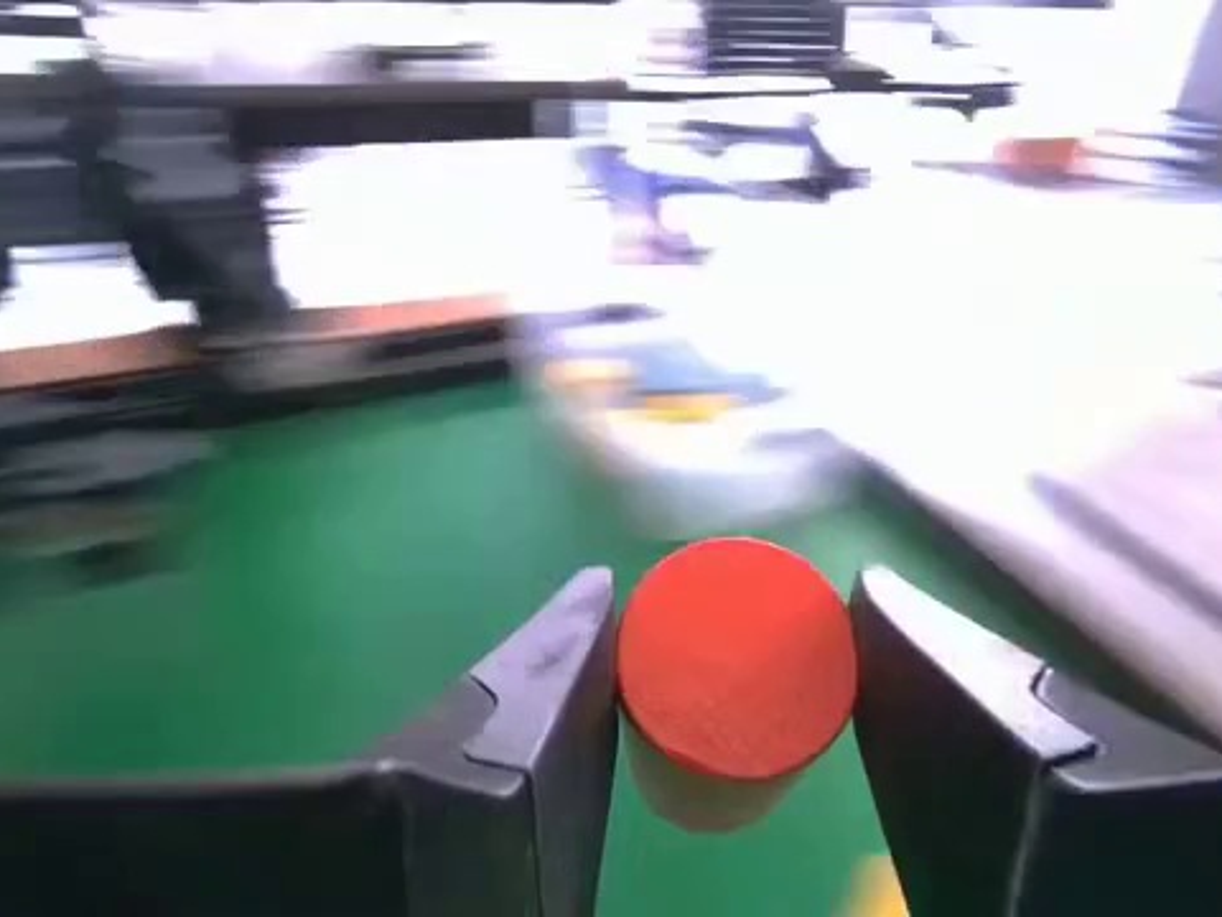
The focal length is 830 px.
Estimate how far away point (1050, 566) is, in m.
0.462
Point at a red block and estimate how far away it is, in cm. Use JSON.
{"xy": [737, 668], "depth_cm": 9.8}
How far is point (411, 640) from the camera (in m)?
0.397
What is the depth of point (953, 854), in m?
0.073
